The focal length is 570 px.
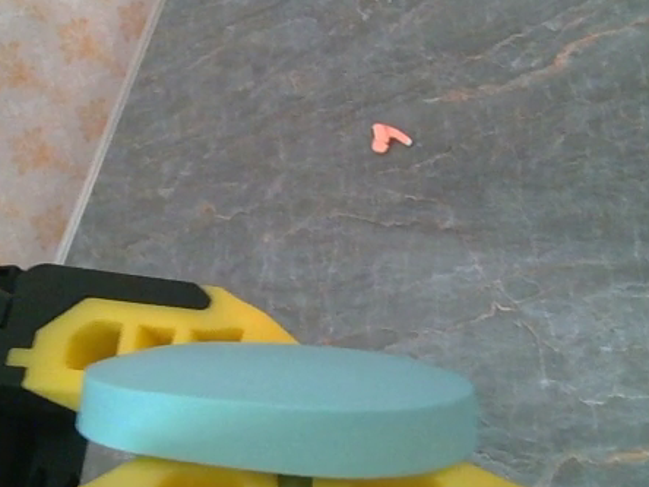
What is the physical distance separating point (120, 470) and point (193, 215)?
46.7cm

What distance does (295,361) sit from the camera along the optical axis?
0.092 m

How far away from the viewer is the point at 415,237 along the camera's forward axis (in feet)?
1.353

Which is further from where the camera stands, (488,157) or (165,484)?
(488,157)

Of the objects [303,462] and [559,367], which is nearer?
[303,462]

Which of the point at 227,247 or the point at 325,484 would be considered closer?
the point at 325,484

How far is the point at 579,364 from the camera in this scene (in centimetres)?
34.0

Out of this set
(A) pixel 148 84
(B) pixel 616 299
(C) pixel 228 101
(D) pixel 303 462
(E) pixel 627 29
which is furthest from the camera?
(A) pixel 148 84

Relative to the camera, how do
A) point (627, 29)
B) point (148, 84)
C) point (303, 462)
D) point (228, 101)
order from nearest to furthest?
point (303, 462), point (627, 29), point (228, 101), point (148, 84)

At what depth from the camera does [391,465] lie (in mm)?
70

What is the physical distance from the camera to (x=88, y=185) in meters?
0.621

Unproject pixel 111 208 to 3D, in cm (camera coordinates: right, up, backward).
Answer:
(-22.2, 3.7, -58.4)

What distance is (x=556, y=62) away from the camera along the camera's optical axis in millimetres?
399

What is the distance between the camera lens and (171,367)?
0.281 feet

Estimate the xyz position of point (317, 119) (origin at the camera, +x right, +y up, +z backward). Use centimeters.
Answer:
(-0.6, 10.7, -48.6)

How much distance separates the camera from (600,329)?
1.116 ft

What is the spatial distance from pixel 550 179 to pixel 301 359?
0.327 m

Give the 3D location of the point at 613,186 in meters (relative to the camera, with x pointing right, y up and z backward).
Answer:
(0.179, 0.036, -0.359)

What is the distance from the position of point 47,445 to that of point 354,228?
12.44 inches

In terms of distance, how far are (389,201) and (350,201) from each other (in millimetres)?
33

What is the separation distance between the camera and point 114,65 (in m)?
0.709

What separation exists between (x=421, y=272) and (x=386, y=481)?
336 mm

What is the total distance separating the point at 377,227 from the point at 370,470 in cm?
36.4
